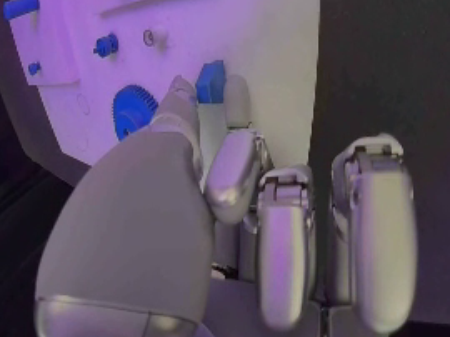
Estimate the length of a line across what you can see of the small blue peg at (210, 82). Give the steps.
Real span ~ 2.4 cm
Edges: (210, 62), (210, 102)
Apparent span = 102 - 62 = 40 px
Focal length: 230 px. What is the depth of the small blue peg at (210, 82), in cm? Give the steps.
Distance from the camera = focal length * real span / apparent span = 230 * 2.4 / 40 = 13.8 cm
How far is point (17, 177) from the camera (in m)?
0.828
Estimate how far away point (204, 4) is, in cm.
13.4
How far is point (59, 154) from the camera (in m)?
0.357
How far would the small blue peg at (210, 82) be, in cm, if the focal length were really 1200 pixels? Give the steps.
Distance from the camera = focal length * real span / apparent span = 1200 * 2.4 / 40 = 72.0 cm
